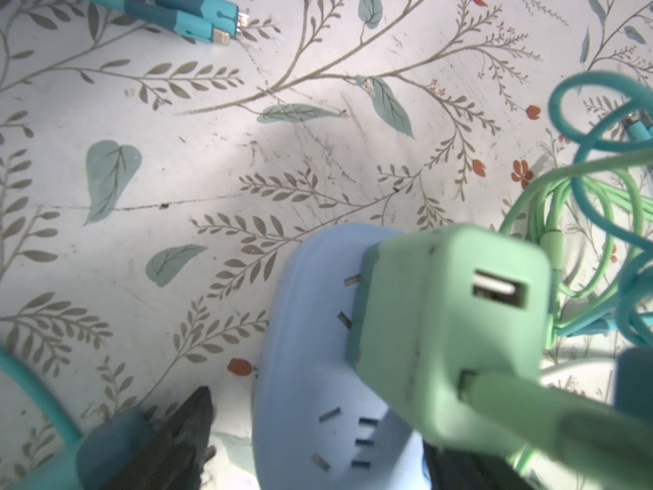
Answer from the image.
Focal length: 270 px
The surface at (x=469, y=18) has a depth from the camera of 16.6 centimetres.
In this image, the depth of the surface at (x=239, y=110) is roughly 12.1 centimetres.
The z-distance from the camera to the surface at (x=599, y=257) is 17.9 centimetres.
